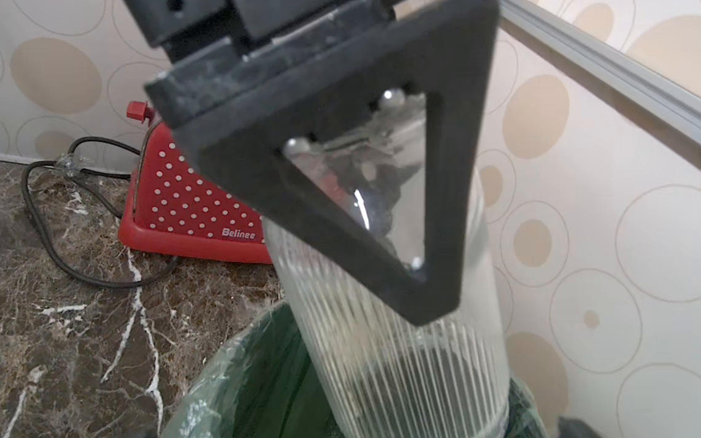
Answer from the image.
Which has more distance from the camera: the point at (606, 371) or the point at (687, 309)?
I'd go with the point at (606, 371).
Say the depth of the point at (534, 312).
Depth: 51.8cm.
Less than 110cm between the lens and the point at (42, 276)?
Yes.
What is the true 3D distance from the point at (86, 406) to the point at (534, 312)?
Around 49.9cm.
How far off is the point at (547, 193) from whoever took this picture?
That's 51.5cm.
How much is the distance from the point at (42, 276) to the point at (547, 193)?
Around 60.1cm, point to point.
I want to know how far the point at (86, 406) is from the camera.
39.2cm.
